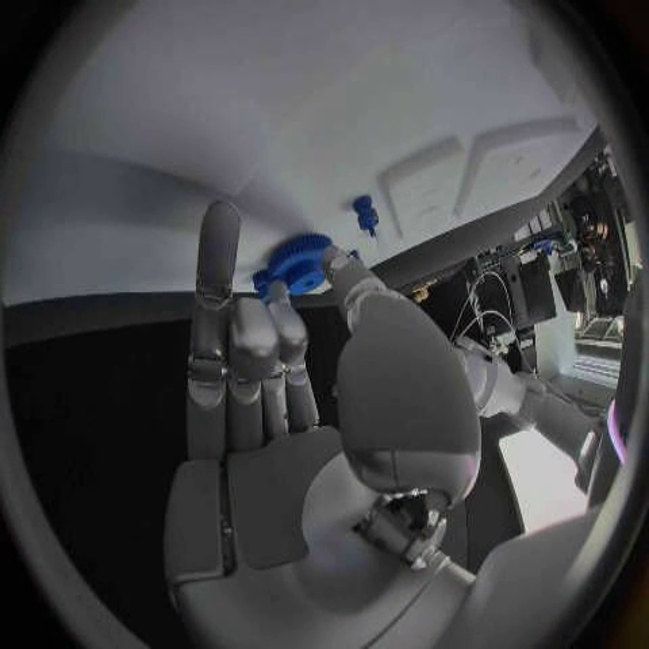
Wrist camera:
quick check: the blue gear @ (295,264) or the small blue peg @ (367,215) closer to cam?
The small blue peg, by the look of it.
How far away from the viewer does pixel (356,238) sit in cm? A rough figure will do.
It's about 16 cm away.
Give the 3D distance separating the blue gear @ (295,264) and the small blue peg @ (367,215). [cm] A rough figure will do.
It comes to 6 cm.
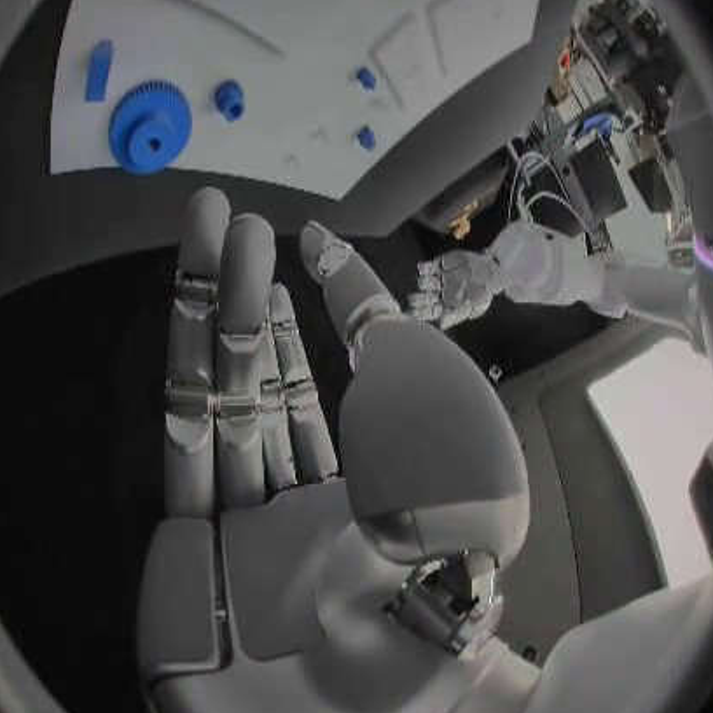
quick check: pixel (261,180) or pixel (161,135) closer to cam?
Pixel (161,135), by the look of it.
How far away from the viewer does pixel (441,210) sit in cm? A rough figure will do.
It's about 137 cm away.
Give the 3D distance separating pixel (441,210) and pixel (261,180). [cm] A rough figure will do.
It comes to 144 cm.
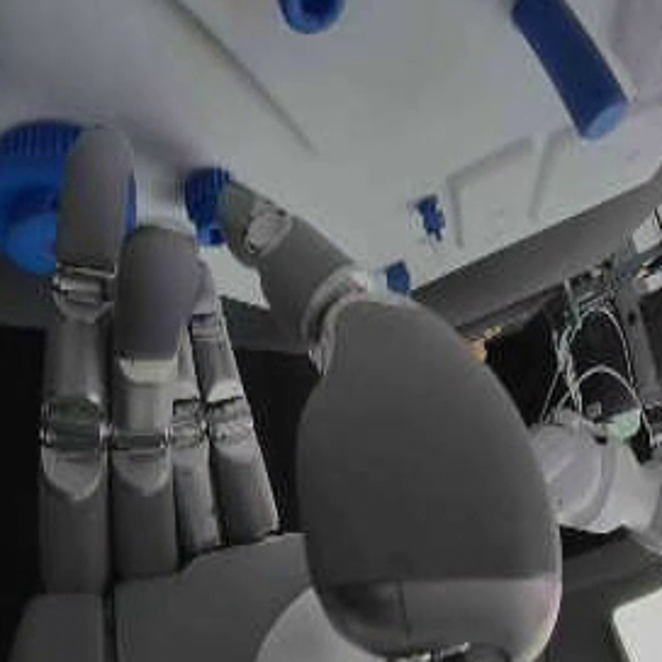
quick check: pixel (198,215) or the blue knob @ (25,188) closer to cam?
The blue knob @ (25,188), by the look of it.
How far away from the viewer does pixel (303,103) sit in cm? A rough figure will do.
It's about 10 cm away.
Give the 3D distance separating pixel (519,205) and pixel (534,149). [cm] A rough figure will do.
It comes to 6 cm.
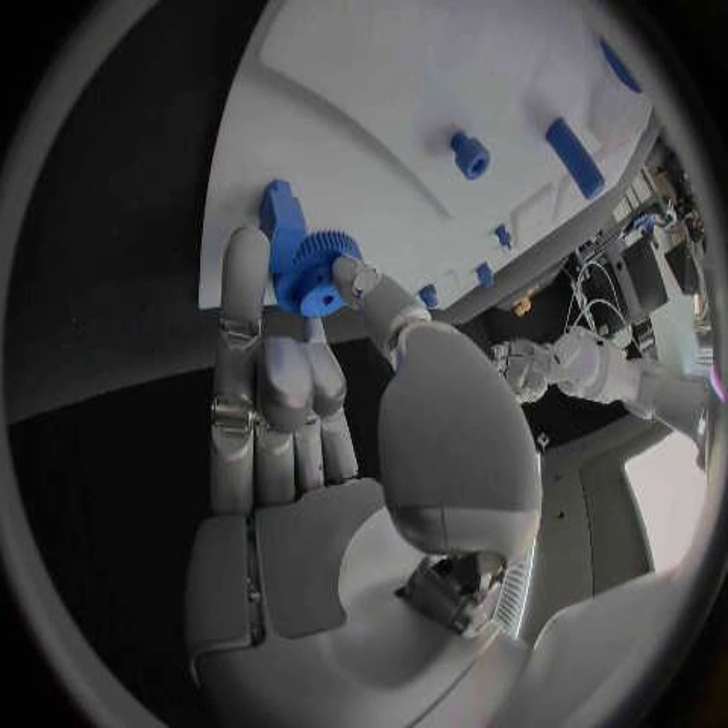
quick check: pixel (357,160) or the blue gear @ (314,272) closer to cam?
Pixel (357,160), by the look of it.
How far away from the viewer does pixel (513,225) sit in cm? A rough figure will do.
It's about 16 cm away.
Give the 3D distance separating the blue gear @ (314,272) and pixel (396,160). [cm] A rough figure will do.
It comes to 7 cm.
